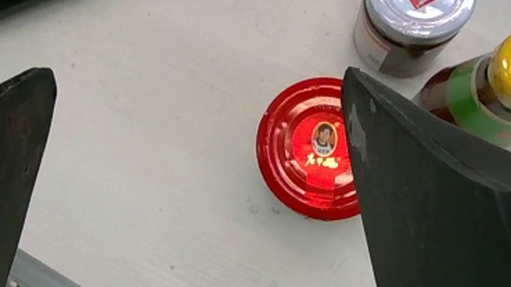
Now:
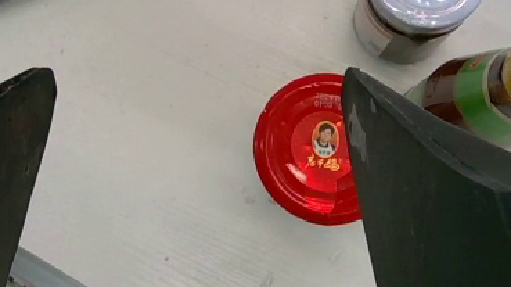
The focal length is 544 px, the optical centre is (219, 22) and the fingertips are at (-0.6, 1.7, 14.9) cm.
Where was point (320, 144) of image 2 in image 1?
[319, 143]
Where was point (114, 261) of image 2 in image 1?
[120, 270]
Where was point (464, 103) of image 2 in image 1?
[456, 105]
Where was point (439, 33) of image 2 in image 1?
[434, 44]
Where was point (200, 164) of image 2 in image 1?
[205, 174]
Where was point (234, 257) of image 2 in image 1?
[238, 265]
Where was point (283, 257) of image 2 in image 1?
[286, 266]
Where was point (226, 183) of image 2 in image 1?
[231, 193]
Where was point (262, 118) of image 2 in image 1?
[264, 121]
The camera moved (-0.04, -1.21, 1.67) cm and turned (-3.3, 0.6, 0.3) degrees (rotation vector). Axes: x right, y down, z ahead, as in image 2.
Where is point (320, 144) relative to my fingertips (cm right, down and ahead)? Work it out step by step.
Match in image 1: (319, 143)
Lens distortion: small
Without the rotation = (319, 143) rotated by (3.3, -0.6, -0.3) degrees = (313, 110)
Disparity in y = 110 - 144 = -34 px
Pixels from centre = 110 - 22 = 88 px
Depth = (focal length × move down - pixels from centre × move ahead) / disparity = (544 × (-1.21) - 88 × 1.67) / (-34) = (-658.24 - 146.96) / (-34) = -805.2 / (-34) = 23.7 cm
Right of the camera = (x - centre x) × depth / focal length = (320 - 219) × 23.7 / 544 = 4.4 cm
Down from the camera = (y - centre y) × depth / focal length = (144 - 22) × 23.7 / 544 = 5.3 cm
From the fingertips = (right, down, depth) - fingertips = (4.4, 5.3, 23.7) - (-0.6, 1.7, 14.9) = (5.0, 3.6, 8.8) cm
Between the fingers? no
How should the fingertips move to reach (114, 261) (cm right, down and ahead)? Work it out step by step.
Match in image 1: (120, 270)
Lens distortion: small
Without the rotation = (120, 270) rotated by (3.3, -0.6, -0.3) degrees = (118, 234)
Disparity in y = 234 - 261 = -27 px
Pixels from centre = 234 - 22 = 212 px
Depth = (focal length × move down - pixels from centre × move ahead) / disparity = (544 × (-1.21) - 212 × 1.67) / (-27) = (-658.24 - 354.04) / (-27) = -1012.28 / (-27) = 37.5 cm
Right of the camera ≈ -7.3 cm
Down from the camera ≈ 16.6 cm
From the fingertips = (right, down, depth) - fingertips = (-7.3, 16.6, 37.5) - (-0.6, 1.7, 14.9) = (-6.7, 14.9, 22.6) cm
Between the fingers? no
